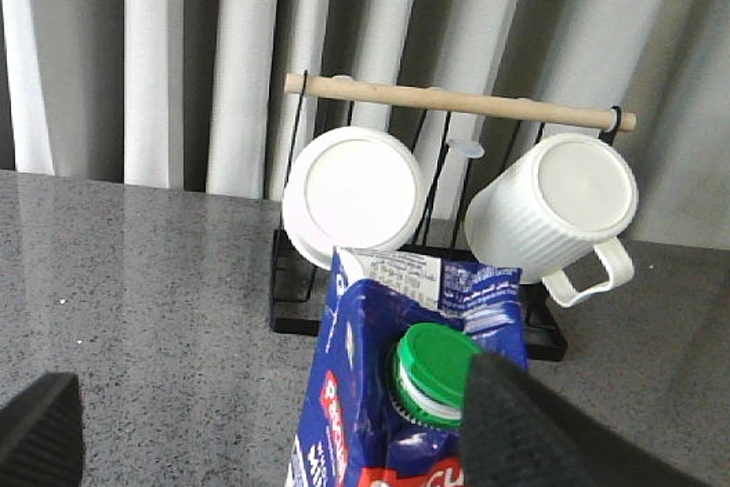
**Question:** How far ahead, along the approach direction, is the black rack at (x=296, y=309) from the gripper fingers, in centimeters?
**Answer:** 36.8

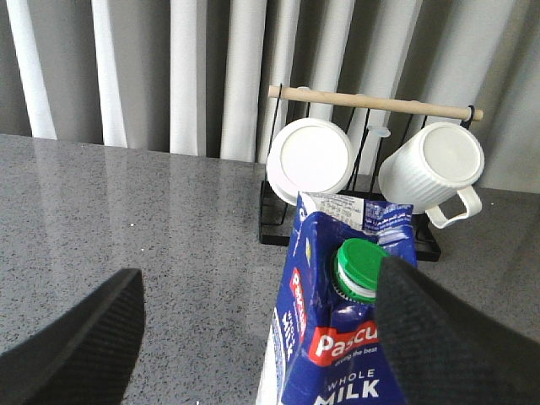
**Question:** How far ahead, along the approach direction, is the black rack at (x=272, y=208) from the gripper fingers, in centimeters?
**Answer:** 41.7

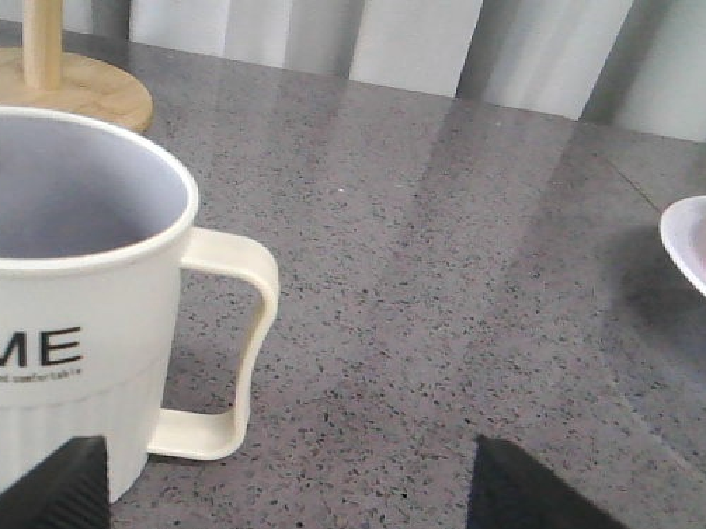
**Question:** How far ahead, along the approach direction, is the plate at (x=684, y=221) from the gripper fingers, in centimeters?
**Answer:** 28.3

